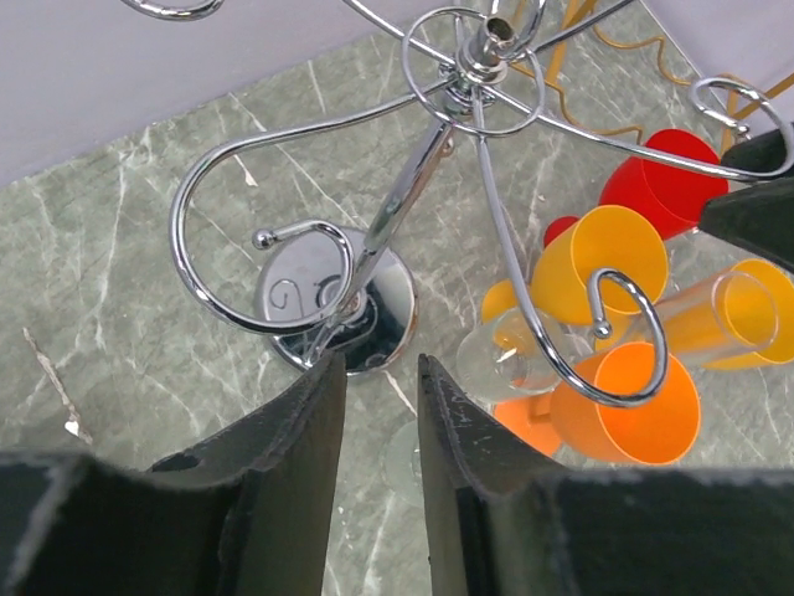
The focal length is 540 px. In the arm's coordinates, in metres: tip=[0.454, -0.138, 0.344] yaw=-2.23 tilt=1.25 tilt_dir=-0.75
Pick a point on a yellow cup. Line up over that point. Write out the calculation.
Yellow cup: pixel (613, 239)
Where the gripper would land: (294, 451)
Offset right in the image: about 0.228 m
Offset up in the image: about 0.160 m
Image right, in the arm's axes = (cos(yaw), sin(yaw)) = (cos(-2.23), sin(-2.23)) = (-0.612, -0.790)
Image up, in the arm's axes = (-sin(yaw), cos(yaw)) = (0.790, -0.612)
Move = offset right * image right + offset up * image up = 0.228 * (-0.612, -0.790) + 0.160 * (0.790, -0.612) = (-0.013, -0.278) m
Target = tip + move = (0.454, -0.138) + (-0.013, -0.278) = (0.441, -0.416) m
Length of the move = sqrt((-0.013)^2 + (-0.278)^2) = 0.278 m
Lined up before the move (within 0.02 m)? 0.278 >= 0.02, so no
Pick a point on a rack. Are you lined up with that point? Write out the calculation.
Rack: pixel (375, 322)
Where the gripper would land: (294, 451)
Offset right in the image: about 0.061 m
Offset up in the image: about 0.112 m
Image right, in the arm's axes = (cos(yaw), sin(yaw)) = (cos(-2.23), sin(-2.23)) = (-0.612, -0.790)
Image up, in the arm's axes = (-sin(yaw), cos(yaw)) = (0.790, -0.612)
Move = offset right * image right + offset up * image up = 0.061 * (-0.612, -0.790) + 0.112 * (0.790, -0.612) = (0.051, -0.117) m
Target = tip + move = (0.454, -0.138) + (0.051, -0.117) = (0.505, -0.255) m
Length of the move = sqrt(0.051^2 + (-0.117)^2) = 0.128 m
Lined up (within 0.02 m)? 0.128 >= 0.02, so no
